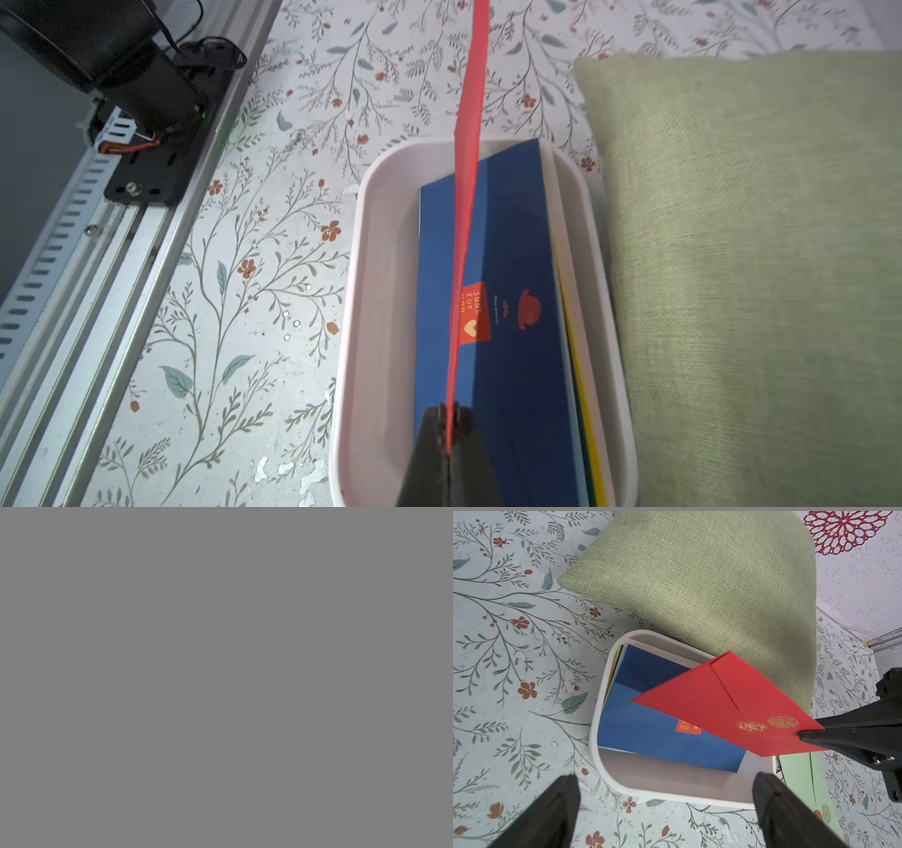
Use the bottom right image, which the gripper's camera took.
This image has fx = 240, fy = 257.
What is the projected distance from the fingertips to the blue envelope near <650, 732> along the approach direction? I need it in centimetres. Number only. 13.8
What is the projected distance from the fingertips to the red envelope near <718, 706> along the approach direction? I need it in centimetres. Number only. 9.1
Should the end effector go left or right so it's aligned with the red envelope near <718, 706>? right
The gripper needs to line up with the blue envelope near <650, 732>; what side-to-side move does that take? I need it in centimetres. left by 2.5
